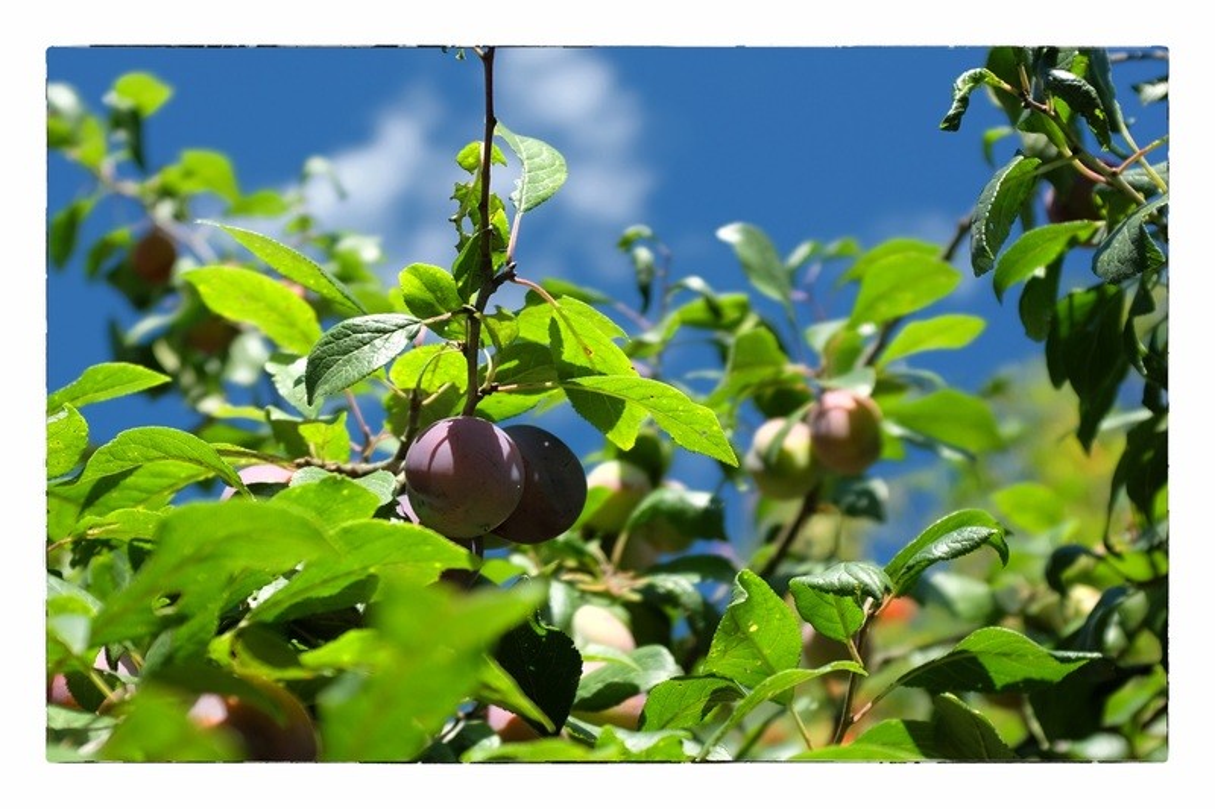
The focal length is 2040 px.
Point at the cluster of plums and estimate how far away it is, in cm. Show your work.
Pixel: (492, 481)
Edges: (404, 469), (585, 494)
Size in pixels = √((585 − 404)² + (494 − 469)²) = 183 px
Physical size ≈ 6.0 cm
Distance from the camera = focal length × physical size ÷ size in pixels = 2040 × 6.0 ÷ 183 = 66.9 cm
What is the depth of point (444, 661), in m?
0.49
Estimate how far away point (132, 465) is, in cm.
69.6
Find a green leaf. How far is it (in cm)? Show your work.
Pixel: (210, 568)
Edges: (91, 638), (310, 516)
Size in pixels = √((310 − 91)² + (638 − 516)²) = 251 px
Physical size ≈ 6.7 cm
Distance from the camera = focal length × physical size ÷ size in pixels = 2040 × 6.7 ÷ 251 = 54.5 cm
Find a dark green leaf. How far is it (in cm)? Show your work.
Pixel: (995, 665)
Edges: (899, 677), (1100, 656)
Size in pixels = √((1100 − 899)² + (677 − 656)²) = 202 px
Physical size ≈ 6.9 cm
Distance from the camera = focal length × physical size ÷ size in pixels = 2040 × 6.9 ÷ 202 = 69.7 cm
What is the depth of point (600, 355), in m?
0.71
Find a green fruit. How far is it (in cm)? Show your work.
Pixel: (845, 431)
Edges: (836, 389), (855, 474)
Size in pixels = √((855 − 836)² + (474 − 389)²) = 87 px
Physical size ≈ 4.5 cm
Distance from the camera = focal length × physical size ÷ size in pixels = 2040 × 4.5 ÷ 87 = 105.5 cm
